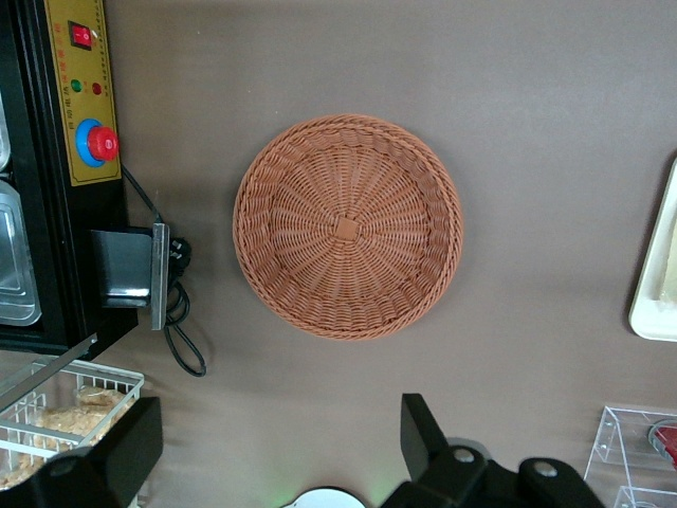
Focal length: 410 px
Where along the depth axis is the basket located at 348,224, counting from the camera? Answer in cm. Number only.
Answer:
55.5
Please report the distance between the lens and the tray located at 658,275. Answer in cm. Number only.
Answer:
54.2
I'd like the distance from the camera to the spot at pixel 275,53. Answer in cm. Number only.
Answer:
51.8
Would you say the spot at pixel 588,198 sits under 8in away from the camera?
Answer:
no
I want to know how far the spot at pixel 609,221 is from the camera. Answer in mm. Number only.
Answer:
533
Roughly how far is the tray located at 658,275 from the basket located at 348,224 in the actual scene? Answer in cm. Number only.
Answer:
41.8
